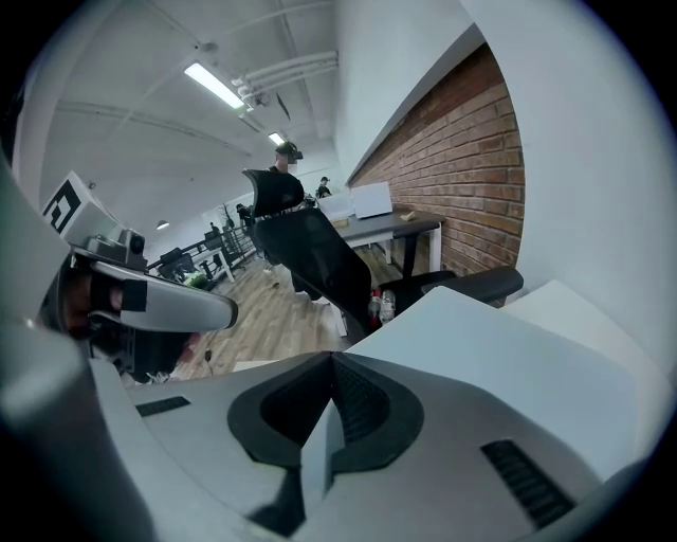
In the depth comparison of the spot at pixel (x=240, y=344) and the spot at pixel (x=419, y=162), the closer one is the spot at pixel (x=419, y=162).
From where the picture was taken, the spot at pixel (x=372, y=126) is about 1.07 m away.
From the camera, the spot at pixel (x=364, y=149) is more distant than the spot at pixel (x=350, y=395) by 1.46 m.
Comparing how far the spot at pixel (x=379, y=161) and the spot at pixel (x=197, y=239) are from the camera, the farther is the spot at pixel (x=197, y=239).
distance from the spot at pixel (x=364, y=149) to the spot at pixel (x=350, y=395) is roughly 2.10 m
